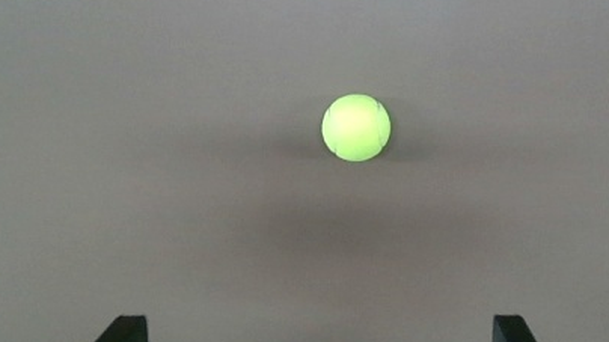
Input: In 3D, how far are the fingertips from the yellow-green tennis ball, in cm?
Output: 38.3
